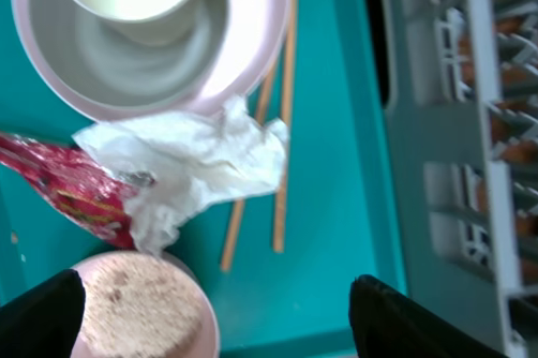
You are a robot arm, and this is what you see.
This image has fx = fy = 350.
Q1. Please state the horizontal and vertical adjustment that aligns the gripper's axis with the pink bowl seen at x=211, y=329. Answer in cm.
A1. 0.4 cm left, 13.8 cm down

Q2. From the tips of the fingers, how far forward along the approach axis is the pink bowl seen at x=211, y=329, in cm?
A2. 9.8 cm

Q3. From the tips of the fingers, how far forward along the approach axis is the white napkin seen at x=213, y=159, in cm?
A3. 13.5 cm

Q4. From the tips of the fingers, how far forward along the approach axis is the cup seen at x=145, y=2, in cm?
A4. 10.8 cm

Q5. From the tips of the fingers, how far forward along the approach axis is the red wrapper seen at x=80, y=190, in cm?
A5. 14.3 cm

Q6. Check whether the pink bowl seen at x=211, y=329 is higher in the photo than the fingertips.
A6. no

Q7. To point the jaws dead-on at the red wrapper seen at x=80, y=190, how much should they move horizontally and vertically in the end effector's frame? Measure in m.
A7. 0.097 m left, 0.052 m down

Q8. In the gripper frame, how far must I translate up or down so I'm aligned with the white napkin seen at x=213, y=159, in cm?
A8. 2.3 cm down

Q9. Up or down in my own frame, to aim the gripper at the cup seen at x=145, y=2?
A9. up

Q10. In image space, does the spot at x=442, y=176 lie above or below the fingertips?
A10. above

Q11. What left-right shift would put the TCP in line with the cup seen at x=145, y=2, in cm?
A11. 3.4 cm left

